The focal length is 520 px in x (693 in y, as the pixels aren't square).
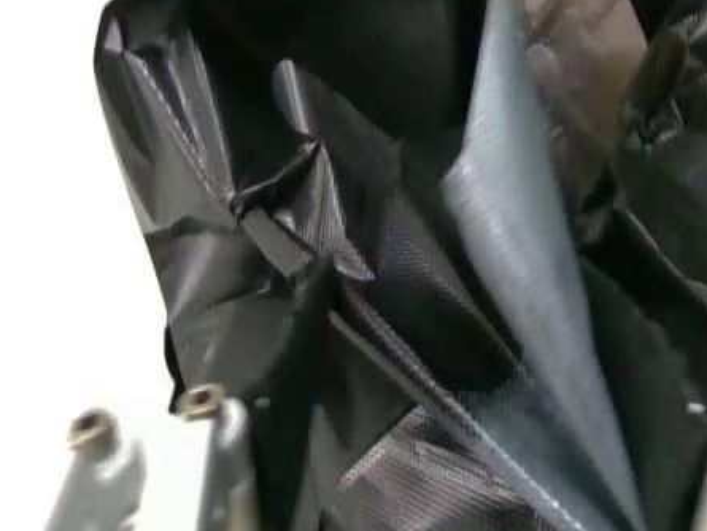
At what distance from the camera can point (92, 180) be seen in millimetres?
230

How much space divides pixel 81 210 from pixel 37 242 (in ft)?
0.06

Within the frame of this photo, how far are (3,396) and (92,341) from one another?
0.03 metres

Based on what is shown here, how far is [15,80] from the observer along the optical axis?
22.0cm

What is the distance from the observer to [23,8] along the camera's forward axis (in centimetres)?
22.5

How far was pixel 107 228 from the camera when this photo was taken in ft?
0.76

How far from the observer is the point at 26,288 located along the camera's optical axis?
0.21 metres

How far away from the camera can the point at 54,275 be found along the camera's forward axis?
0.22m

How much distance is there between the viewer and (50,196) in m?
0.22

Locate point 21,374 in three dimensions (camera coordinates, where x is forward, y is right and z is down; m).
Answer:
(0.207, -0.125, 0.031)

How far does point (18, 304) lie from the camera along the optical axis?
0.691ft

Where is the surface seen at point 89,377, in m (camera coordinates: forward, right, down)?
(0.219, -0.106, 0.034)

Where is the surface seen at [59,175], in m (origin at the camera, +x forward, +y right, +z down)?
(0.224, -0.119, -0.027)

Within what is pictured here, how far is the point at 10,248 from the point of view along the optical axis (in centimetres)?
21.1
